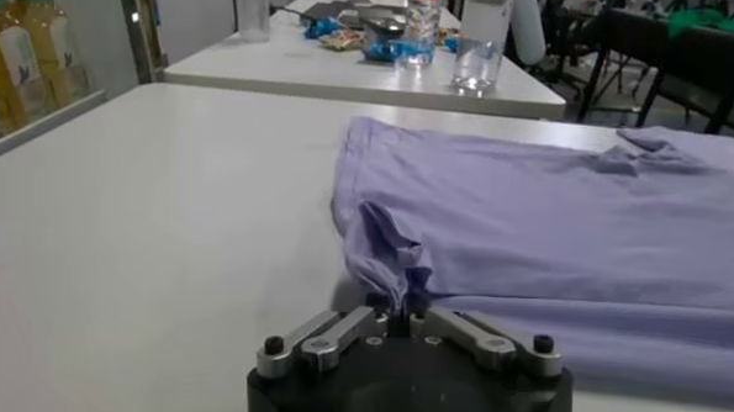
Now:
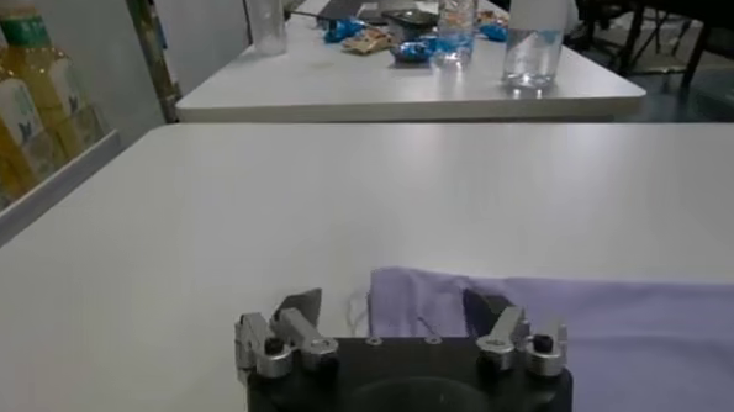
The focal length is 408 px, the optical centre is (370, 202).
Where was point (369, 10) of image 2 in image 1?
[349, 15]
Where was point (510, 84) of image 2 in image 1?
[457, 85]
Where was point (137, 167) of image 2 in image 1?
[128, 110]
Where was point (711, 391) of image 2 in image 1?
[534, 271]
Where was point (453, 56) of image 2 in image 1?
[415, 60]
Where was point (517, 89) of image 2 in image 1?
[462, 89]
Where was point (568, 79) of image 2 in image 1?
[505, 85]
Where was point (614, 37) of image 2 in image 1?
[582, 74]
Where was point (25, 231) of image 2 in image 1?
[30, 143]
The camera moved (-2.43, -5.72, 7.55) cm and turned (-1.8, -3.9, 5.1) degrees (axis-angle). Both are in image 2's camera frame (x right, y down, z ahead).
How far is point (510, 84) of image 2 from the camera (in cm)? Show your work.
Same point in image 1: (457, 85)
Lens distortion: small
With the camera's turn undone = (457, 85) rotated by (1.8, 3.9, -5.1) degrees = (476, 60)
Shift in x = 476 - 510 = -34 px
Pixels from centre = 476 - 370 = 106 px
Depth = (focal length × move right - pixels from centre × move ahead) / shift = (408 × (-2.43) - 106 × 7.55) / (-34) = (-991.44 - 800.3) / (-34) = -1791.74 / (-34) = 52.7 cm
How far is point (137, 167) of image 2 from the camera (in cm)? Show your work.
Same point in image 1: (128, 110)
Lens distortion: small
With the camera's turn undone = (128, 110) rotated by (1.8, 3.9, -5.1) degrees = (155, 120)
Shift in y = 120 - 167 = -47 px
Pixels from centre = 120 - 202 = -82 px
Depth = (focal length × move down - pixels from centre × move ahead) / shift = (408 × (-5.72) - (-82) × 7.55) / (-47) = (-2333.76 - (-619.1)) / (-47) = -1714.66 / (-47) = 36.5 cm
